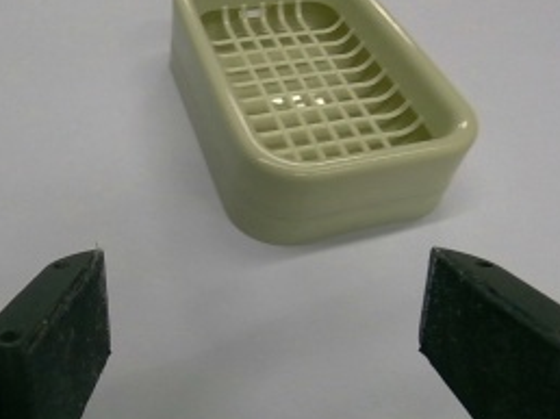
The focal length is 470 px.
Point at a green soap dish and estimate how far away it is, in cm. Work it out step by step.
Location: (333, 120)
Endpoints: (192, 117), (474, 117)
Span in pixels = 474 − 192 = 282 px
Physical span ≈ 10.0 cm
Depth = focal length × physical span ÷ span in pixels = 470 × 10.0 ÷ 282 = 16.7 cm
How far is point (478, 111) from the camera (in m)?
0.21
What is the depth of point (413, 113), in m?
0.18
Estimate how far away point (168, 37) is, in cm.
22.7
